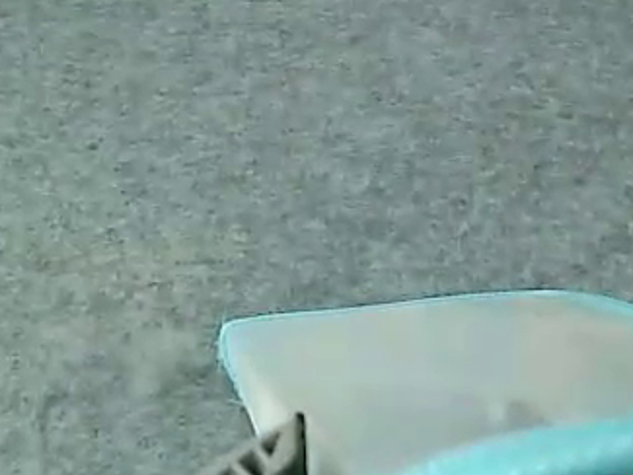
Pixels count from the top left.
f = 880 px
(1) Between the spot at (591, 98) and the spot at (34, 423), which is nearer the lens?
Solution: The spot at (34, 423).
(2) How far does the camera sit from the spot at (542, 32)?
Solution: 41.0 centimeters.
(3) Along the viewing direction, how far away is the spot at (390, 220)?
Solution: 34.0 centimeters.
